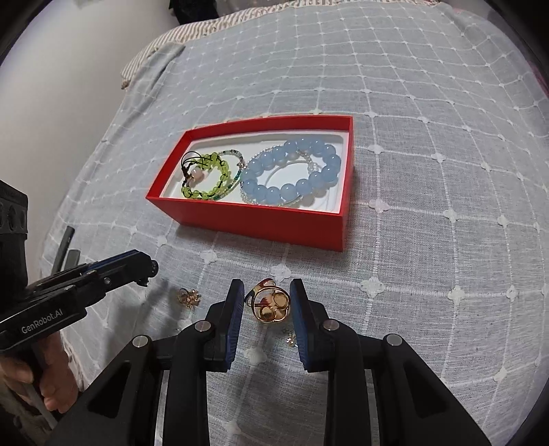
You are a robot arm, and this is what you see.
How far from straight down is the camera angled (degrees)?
33
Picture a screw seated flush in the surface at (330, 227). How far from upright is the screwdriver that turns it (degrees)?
89
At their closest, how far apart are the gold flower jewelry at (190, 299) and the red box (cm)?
5.9
